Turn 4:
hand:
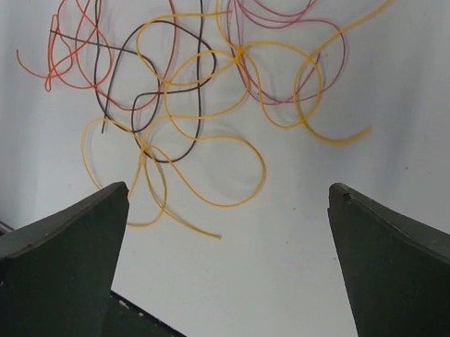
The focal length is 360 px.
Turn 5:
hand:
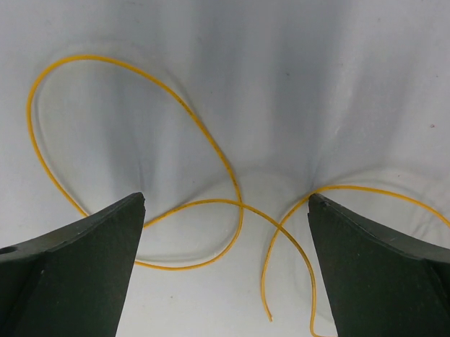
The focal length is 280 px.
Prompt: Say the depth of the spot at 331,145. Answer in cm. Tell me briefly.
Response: It's about 13.9 cm away.

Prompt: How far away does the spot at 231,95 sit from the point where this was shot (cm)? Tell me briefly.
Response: Around 13.3 cm.

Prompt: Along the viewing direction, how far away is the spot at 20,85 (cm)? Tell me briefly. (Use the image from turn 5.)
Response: It's about 13.8 cm away.

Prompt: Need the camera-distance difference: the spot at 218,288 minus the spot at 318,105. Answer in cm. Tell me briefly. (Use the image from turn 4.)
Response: It's 6.8 cm deeper.

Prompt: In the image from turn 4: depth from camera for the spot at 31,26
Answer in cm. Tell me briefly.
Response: 44.0 cm from the camera.

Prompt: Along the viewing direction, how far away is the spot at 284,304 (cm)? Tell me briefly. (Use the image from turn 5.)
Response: It's about 18.6 cm away.

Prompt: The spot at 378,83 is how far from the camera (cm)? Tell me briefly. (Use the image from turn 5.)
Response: The depth is 12.5 cm.

